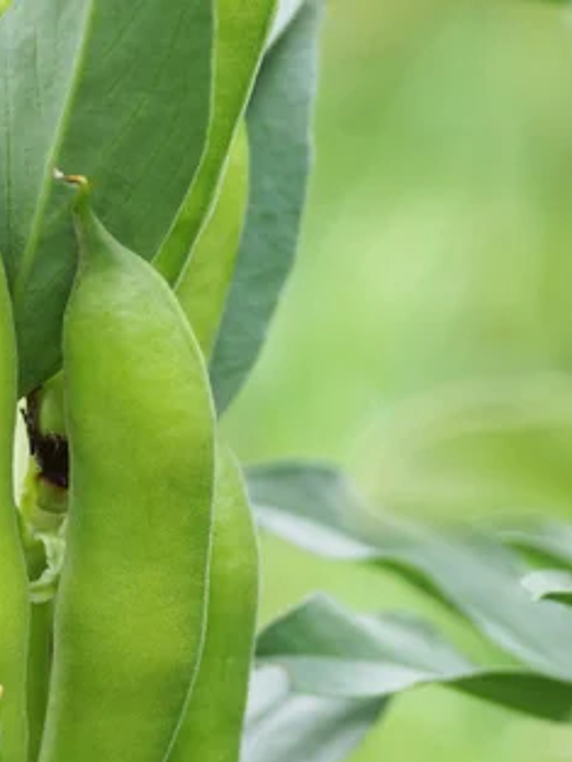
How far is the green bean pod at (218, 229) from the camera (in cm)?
55.1
